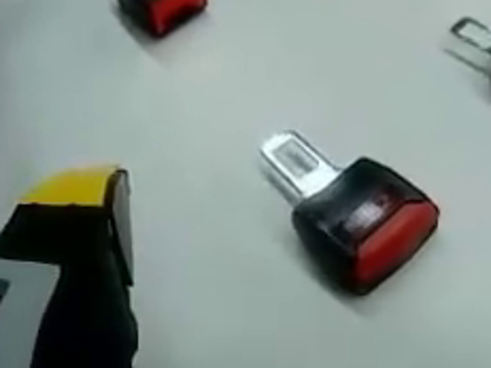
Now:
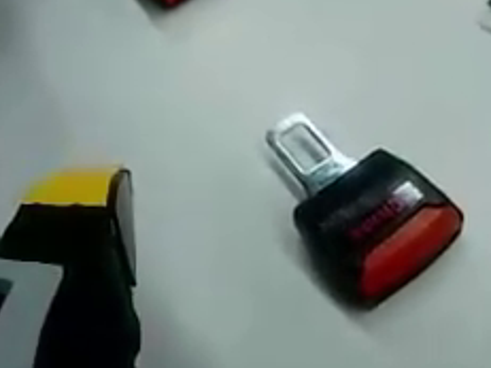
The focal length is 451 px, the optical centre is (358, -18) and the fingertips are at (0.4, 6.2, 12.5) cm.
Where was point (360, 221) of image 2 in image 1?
[352, 217]
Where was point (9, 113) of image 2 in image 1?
[2, 134]
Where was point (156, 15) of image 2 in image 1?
[146, 44]
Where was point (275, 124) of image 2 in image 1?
[267, 141]
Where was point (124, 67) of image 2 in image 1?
[117, 92]
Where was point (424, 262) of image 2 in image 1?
[408, 252]
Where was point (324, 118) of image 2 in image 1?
[310, 133]
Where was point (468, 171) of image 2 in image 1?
[440, 175]
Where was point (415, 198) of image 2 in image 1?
[398, 196]
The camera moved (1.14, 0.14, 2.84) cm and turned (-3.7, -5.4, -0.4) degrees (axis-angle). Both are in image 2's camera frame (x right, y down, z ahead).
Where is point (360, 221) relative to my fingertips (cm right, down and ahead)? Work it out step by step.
In image 1: (352, 217)
Lens distortion: large, but it has little effect on this depth
Corrected for the turn = (352, 217) rotated by (3.7, 5.4, 0.4) degrees = (393, 182)
Shift in y = 182 - 221 = -39 px
Pixels from centre = 182 - (-18) = 200 px
Depth = (focal length * move down - pixels from centre * move ahead) / shift = (451 * 0.14 - 200 * 2.84) / (-39) = (63.14 - 568) / (-39) = -504.86 / (-39) = 12.9 cm
Right of the camera: about 0.1 cm
Down from the camera: about 7.6 cm
From the fingertips = (right, down, depth) - fingertips = (0.1, 7.6, 12.9) - (0.4, 6.2, 12.5) = (-0.3, 1.4, 0.4) cm
Would the fingertips close on that exact spot? maybe
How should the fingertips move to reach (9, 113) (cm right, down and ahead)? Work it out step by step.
In image 1: (2, 134)
Lens distortion: large, but it has little effect on this depth
Corrected for the turn = (2, 134) rotated by (3.7, 5.4, 0.4) degrees = (71, 91)
Shift in x = 71 - 9 = 62 px
Pixels from centre = 71 - 358 = -287 px
Depth = (focal length * move right - pixels from centre * move ahead) / shift = (451 * 1.14 - (-287) * 2.84) / 62 = (514.14 - (-815.08)) / 62 = 1329.22 / 62 = 21.4 cm
Right of the camera: about -22.2 cm
Down from the camera: about 8.4 cm
From the fingertips = (right, down, depth) - fingertips = (-22.2, 8.4, 21.4) - (0.4, 6.2, 12.5) = (-22.6, 2.2, 8.9) cm
Would the fingertips close on that exact spot? no
